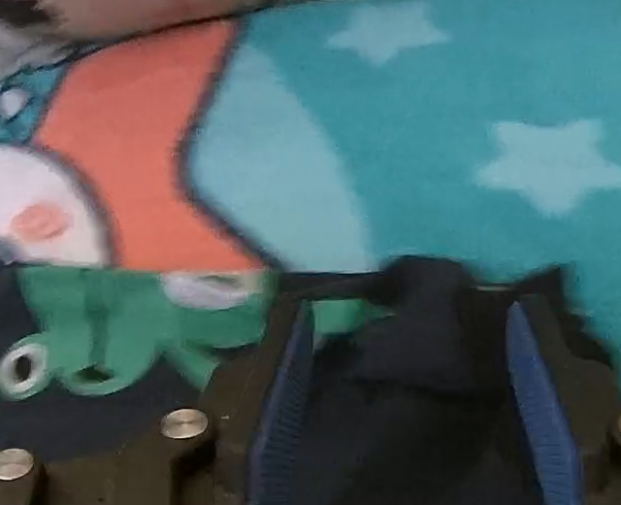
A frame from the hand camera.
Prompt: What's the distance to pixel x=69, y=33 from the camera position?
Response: It's roughly 36.0 cm from the lens.

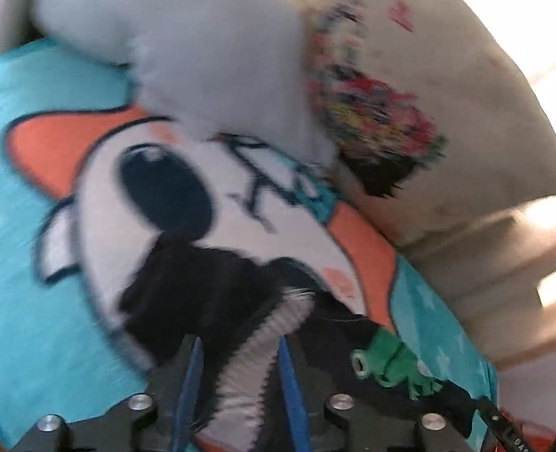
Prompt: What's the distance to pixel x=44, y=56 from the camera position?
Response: It's roughly 23.9 cm from the lens.

